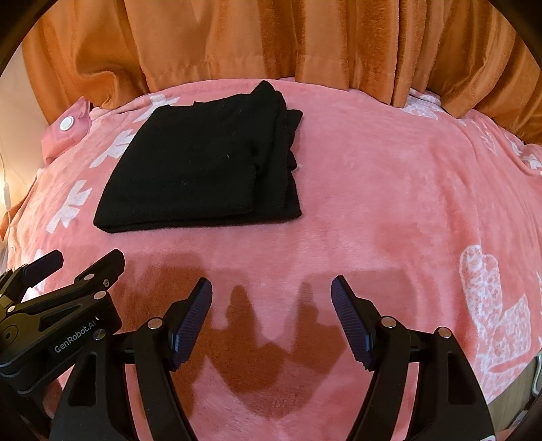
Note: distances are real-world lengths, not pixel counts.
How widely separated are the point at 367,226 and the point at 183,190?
16.5cm

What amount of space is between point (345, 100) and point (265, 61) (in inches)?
6.96

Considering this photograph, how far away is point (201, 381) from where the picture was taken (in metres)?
0.11

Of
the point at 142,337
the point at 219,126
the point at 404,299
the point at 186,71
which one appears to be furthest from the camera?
the point at 186,71

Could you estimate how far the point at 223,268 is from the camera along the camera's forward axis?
0.510 feet

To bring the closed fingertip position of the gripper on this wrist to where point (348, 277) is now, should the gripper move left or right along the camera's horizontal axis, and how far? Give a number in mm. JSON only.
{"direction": "right", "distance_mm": 56}

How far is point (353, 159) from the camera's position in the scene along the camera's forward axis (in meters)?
0.22

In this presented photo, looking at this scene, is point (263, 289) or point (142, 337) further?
point (263, 289)

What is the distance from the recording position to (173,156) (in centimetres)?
18.9

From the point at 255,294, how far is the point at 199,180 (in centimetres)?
10.6

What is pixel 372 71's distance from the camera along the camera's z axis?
0.30 m

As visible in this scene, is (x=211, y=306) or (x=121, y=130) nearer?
(x=211, y=306)

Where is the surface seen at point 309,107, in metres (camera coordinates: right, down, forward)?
(0.060, -0.198, 0.298)

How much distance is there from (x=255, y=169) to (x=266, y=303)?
109 mm

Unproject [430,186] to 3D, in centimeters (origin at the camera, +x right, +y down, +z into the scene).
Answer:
(19.5, -5.1, 19.9)

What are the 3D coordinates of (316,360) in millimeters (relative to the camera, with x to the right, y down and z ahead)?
(29, 88, 117)

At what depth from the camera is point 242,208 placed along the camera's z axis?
0.517 feet

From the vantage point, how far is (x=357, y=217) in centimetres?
17.8

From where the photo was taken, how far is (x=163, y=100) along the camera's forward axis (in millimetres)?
367

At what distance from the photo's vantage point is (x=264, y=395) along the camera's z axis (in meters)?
0.10

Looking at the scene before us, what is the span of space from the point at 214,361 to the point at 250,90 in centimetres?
41.5

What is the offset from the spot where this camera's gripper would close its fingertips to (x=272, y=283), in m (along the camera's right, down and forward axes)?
(-0.001, 0.004, 0.019)

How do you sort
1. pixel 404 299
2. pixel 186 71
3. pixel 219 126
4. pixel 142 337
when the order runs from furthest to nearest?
pixel 186 71, pixel 219 126, pixel 404 299, pixel 142 337

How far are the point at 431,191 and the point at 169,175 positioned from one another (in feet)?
0.94

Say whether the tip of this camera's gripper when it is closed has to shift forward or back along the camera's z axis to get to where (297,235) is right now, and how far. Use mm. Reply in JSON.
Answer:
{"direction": "forward", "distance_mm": 41}

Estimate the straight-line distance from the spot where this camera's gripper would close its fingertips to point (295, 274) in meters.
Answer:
0.03

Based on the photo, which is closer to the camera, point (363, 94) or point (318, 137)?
point (318, 137)
